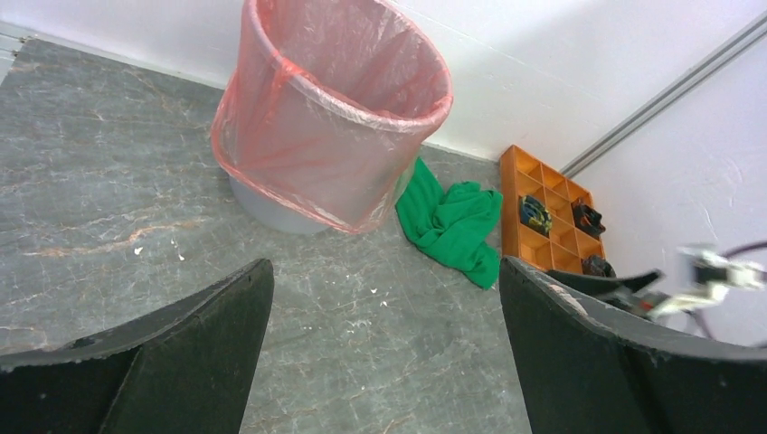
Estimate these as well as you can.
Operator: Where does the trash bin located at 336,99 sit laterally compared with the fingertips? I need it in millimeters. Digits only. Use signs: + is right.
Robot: -45
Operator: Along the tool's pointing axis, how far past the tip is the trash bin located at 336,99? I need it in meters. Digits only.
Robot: 0.229
